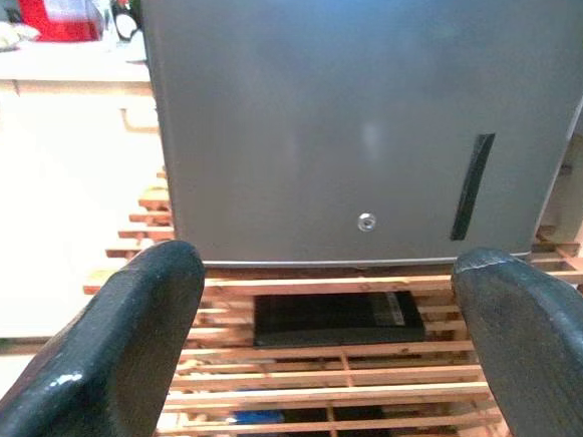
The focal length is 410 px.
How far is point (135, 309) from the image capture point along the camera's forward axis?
0.068 meters

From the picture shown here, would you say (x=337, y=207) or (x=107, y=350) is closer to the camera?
(x=107, y=350)

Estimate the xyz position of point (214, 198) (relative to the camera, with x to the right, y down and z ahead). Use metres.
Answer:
(-0.078, -0.020, 0.418)

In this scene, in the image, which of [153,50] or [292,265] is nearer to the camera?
[153,50]

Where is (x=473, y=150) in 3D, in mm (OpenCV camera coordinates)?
(180, -67, 402)

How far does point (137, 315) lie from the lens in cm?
6.7

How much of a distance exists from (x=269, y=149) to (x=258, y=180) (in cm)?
3.4

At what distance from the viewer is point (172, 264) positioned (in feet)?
0.274

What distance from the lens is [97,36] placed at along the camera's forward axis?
110.6 centimetres

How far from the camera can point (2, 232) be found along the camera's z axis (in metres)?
0.941

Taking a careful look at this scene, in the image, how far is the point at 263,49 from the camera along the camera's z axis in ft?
1.149

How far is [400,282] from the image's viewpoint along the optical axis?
18.06 inches

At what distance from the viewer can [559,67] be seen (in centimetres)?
37.0

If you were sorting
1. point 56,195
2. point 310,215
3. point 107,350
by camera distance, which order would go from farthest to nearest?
1. point 56,195
2. point 310,215
3. point 107,350

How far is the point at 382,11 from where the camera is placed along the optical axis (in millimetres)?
340

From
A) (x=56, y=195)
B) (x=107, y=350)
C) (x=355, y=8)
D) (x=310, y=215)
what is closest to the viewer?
(x=107, y=350)

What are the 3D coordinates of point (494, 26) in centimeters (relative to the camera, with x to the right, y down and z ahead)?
(17.3, -16.4, 34.9)

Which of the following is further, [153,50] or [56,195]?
[56,195]

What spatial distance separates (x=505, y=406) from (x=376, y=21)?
333mm

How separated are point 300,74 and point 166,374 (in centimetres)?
32.3

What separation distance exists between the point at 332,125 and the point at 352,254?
148mm

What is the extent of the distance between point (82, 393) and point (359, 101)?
356mm

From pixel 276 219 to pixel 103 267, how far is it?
21.5 centimetres
